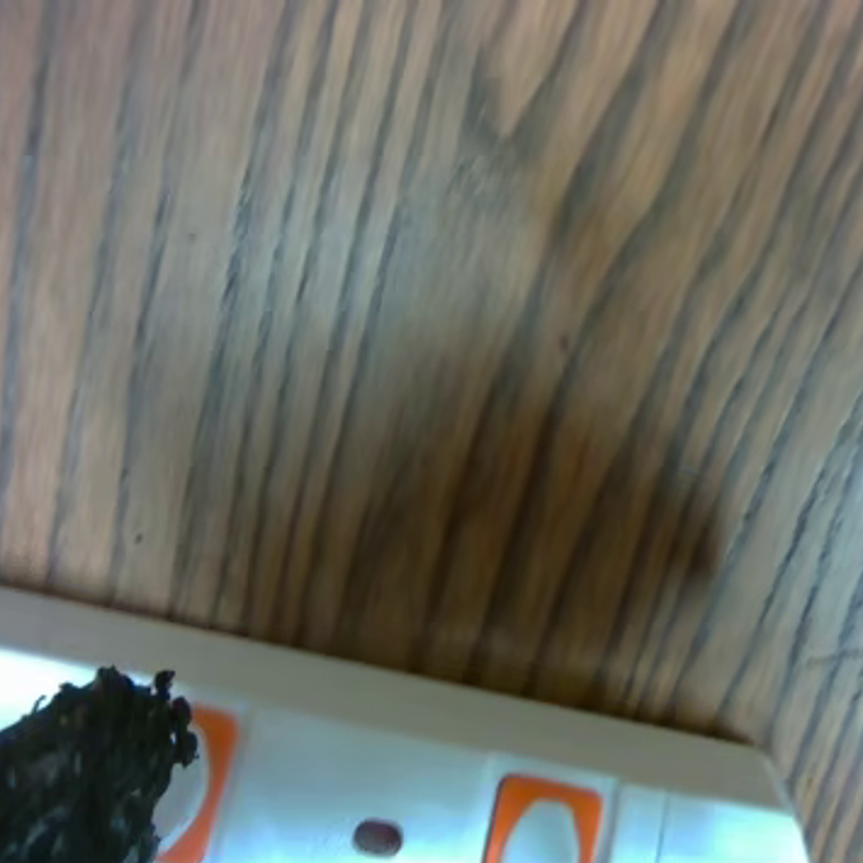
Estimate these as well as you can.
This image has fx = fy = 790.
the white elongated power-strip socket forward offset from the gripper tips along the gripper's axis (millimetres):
10
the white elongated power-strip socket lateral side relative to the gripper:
left
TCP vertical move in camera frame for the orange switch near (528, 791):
down
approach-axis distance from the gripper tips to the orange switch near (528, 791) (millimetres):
10
